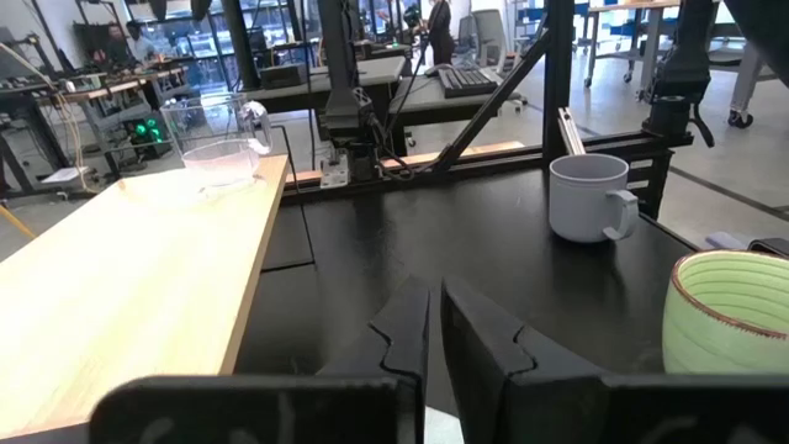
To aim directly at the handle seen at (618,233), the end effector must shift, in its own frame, down.
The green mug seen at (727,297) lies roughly 27.8 cm from the fingertips.
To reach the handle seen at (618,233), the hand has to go right.
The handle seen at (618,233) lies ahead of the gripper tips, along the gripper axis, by 32.2 cm.
